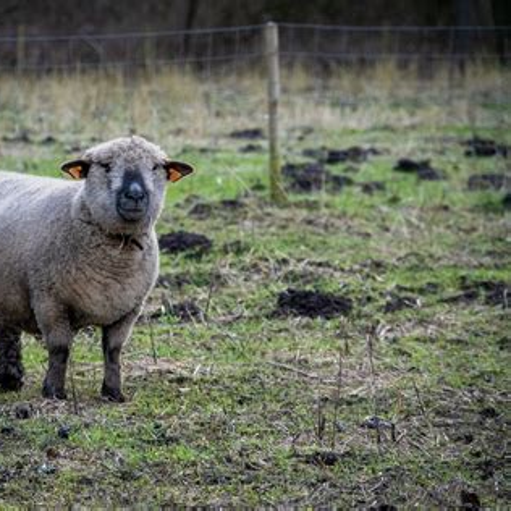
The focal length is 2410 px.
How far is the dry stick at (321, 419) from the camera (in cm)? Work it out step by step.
Edge pixels: (322, 397), (320, 441)
Physical size: about 23.4 cm
Apparent size = sqrt((322 - 320)^2 + (441 - 397)^2) = 44 px
Depth = focal length * physical size / apparent size = 2410 * 23.4 / 44 = 1281.7 cm
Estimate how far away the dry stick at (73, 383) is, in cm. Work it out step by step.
Edge pixels: (69, 354), (76, 414)
Physical size: about 33.8 cm
Apparent size = sqrt((76 - 69)^2 + (414 - 354)^2) = 60 px
Depth = focal length * physical size / apparent size = 2410 * 33.8 / 60 = 1357.6 cm
